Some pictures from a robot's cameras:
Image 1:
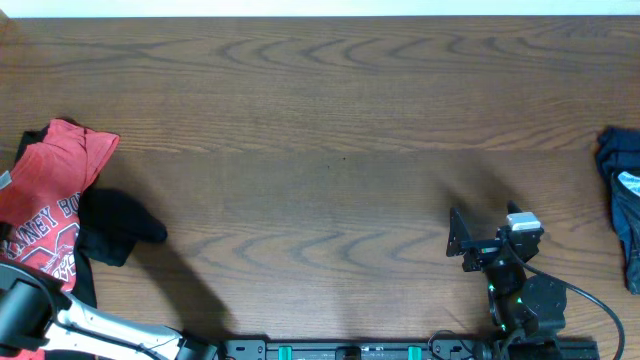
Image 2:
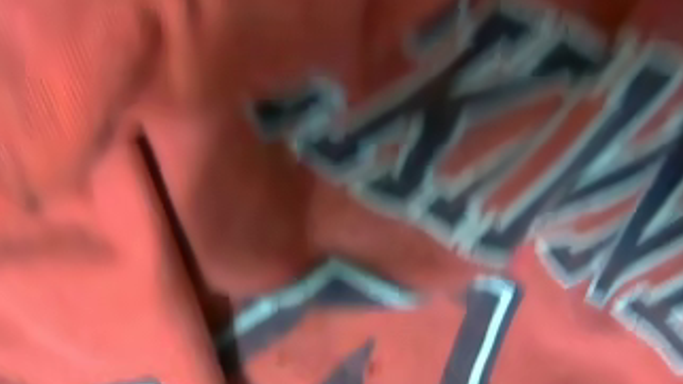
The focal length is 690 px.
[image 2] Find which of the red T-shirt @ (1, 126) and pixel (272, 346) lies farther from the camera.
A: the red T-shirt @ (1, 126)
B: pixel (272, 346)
B: pixel (272, 346)
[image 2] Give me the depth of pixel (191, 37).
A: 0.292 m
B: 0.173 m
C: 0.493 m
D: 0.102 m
D: 0.102 m
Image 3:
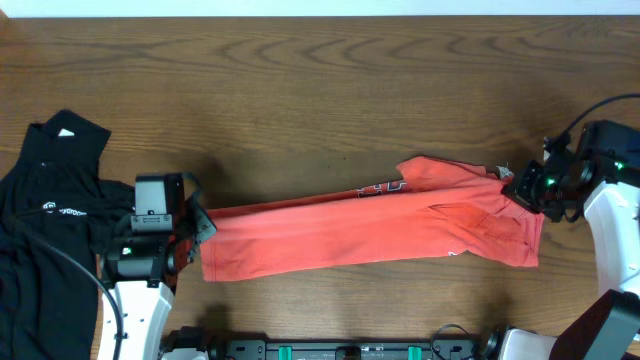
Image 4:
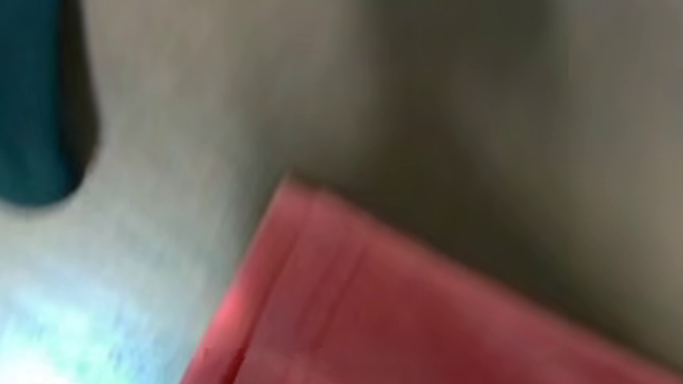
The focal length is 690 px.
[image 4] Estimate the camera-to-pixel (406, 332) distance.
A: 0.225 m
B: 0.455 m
A: 0.225 m
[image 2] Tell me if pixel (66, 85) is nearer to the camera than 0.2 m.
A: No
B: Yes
B: Yes
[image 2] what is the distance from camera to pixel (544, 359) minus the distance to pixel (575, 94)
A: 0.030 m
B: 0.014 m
A: 0.030 m
